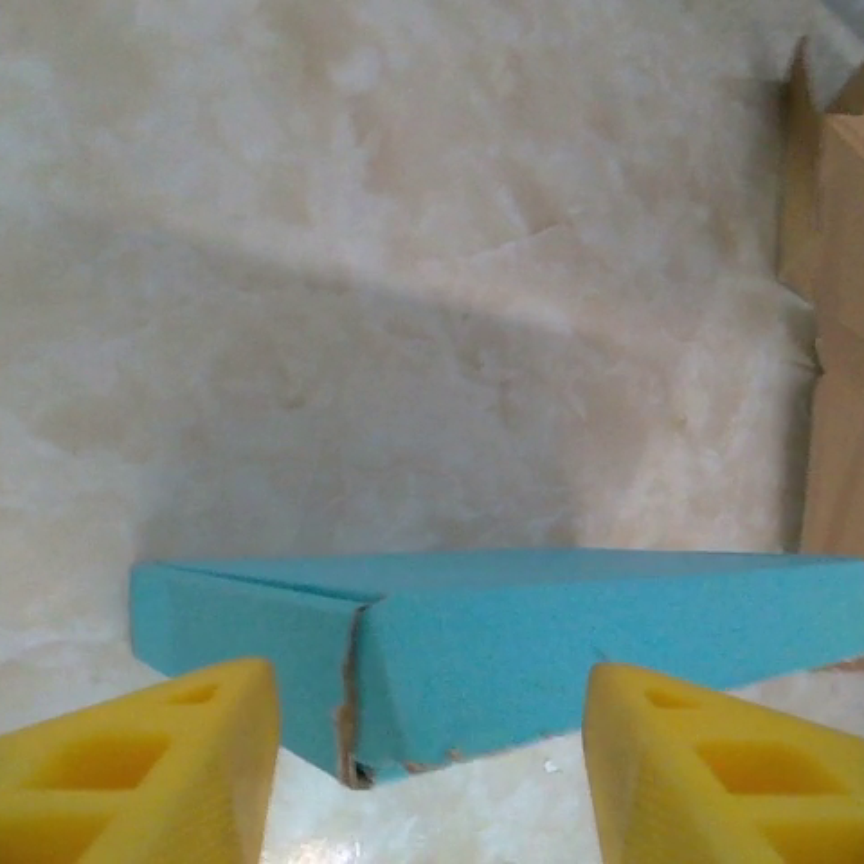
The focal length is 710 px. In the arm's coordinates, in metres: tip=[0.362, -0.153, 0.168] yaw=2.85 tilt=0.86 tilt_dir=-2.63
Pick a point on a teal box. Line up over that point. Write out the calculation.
Teal box: at (423, 661)
Spot straight below the gripper: (110, 599)
Offset right in the picture ≈ 0.016 m
Offset up in the picture ≈ 0.000 m
Picture right, in the arm's axes = (cos(yaw), sin(yaw)) = (cos(2.85), sin(2.85)) = (-0.958, 0.287)
Picture up, in the arm's axes = (-sin(yaw), cos(yaw)) = (-0.287, -0.958)
Move = offset right × picture right + offset up × picture up = 0.016 × (-0.958, 0.287) + 0.000 × (-0.287, -0.958) = (-0.015, 0.005) m
New position = tip + move = (0.362, -0.153) + (-0.015, 0.005) = (0.347, -0.148) m
Distance to move = √((-0.015)² + 0.005²) = 0.016 m
Already lined up (within 0.02 m)? 0.016 < 0.02, so yes
